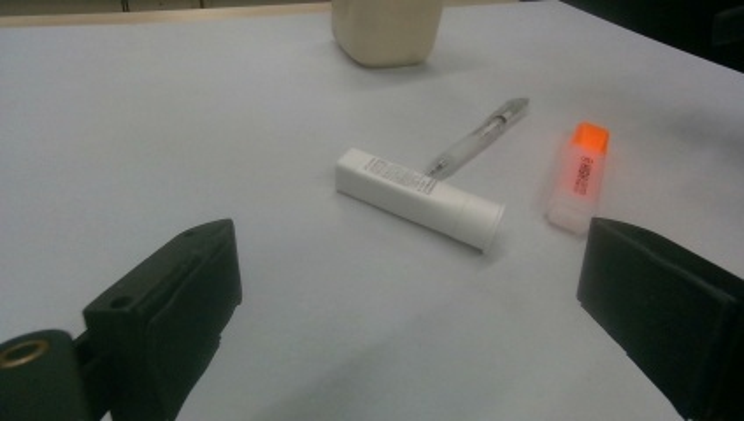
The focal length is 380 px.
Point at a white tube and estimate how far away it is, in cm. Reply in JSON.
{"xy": [376, 179], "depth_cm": 19.7}
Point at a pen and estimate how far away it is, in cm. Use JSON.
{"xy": [471, 144], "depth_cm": 25.8}
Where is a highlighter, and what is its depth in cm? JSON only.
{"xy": [574, 199], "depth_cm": 21.4}
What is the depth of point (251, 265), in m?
0.173
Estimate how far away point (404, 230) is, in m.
0.200
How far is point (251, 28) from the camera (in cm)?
36.9
